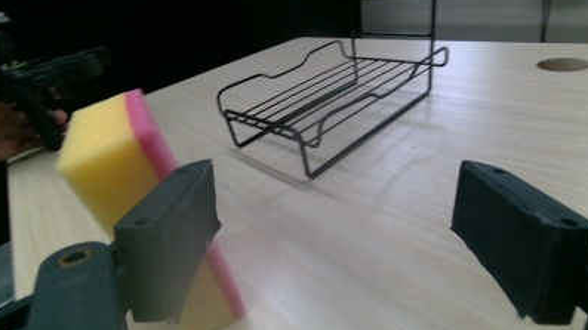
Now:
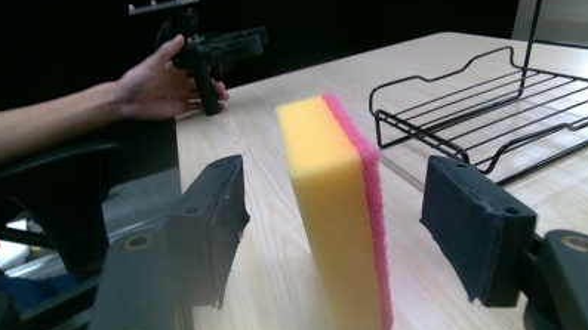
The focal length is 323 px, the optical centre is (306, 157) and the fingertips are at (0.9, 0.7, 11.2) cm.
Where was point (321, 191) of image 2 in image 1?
[100, 178]
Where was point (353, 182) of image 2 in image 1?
[134, 163]
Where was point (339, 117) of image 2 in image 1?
[131, 107]
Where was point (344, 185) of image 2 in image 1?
[124, 168]
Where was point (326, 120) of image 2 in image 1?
[117, 113]
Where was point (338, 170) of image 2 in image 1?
[111, 154]
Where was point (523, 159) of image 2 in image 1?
[356, 130]
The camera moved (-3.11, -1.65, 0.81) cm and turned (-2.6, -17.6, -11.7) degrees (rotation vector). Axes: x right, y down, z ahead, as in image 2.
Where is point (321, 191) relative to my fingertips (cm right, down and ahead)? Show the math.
In image 1: (100, 178)
Lens distortion: small
Corrected for the turn = (100, 178) rotated by (2.6, 17.6, 11.7) degrees = (221, 134)
Shift in x = 221 - 321 = -100 px
Pixels from centre = 221 - 306 = -85 px
Depth = (focal length · move right - pixels from centre · move ahead) / shift = (323 · (-3.11) - (-85) · 0.81) / (-100) = (-1004.53 - (-68.85)) / (-100) = -935.68 / (-100) = 9.4 cm
Right of the camera = (x - centre x) · depth / focal length = (321 - 306) · 9.4 / 323 = 0.4 cm
Down from the camera = (y - centre y) · depth / focal length = (191 - 157) · 9.4 / 323 = 1.0 cm
Offset = (right, down, depth) - fingertips = (0.4, 1.0, 9.4) - (0.9, 0.7, 11.2) = (-0.5, 0.3, -1.8) cm
Between the fingers? yes
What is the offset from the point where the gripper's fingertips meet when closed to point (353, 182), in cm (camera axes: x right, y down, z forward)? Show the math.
In image 1: (134, 163)
Lens distortion: small
Corrected for the turn = (134, 163) rotated by (2.6, 17.6, 11.7) degrees = (249, 126)
Shift in x = 249 - 353 = -104 px
Pixels from centre = 249 - 306 = -57 px
Depth = (focal length · move right - pixels from centre · move ahead) / shift = (323 · (-3.11) - (-57) · 0.81) / (-104) = (-1004.53 - (-46.17)) / (-104) = -958.36 / (-104) = 9.2 cm
Right of the camera = (x - centre x) · depth / focal length = (353 - 306) · 9.2 / 323 = 1.3 cm
Down from the camera = (y - centre y) · depth / focal length = (182 - 157) · 9.2 / 323 = 0.7 cm
Offset = (right, down, depth) - fingertips = (1.3, 0.7, 9.2) - (0.9, 0.7, 11.2) = (0.4, 0.0, -2.0) cm
Between the fingers? yes
